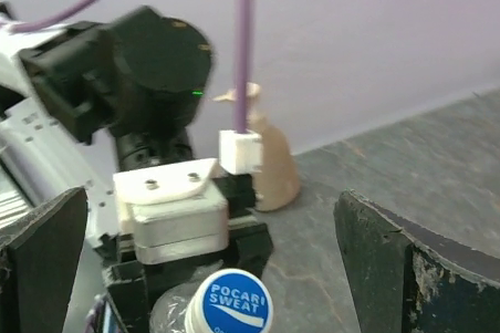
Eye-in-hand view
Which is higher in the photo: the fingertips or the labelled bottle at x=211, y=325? the fingertips
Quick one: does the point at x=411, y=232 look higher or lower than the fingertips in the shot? lower
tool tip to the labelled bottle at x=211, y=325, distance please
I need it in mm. 44
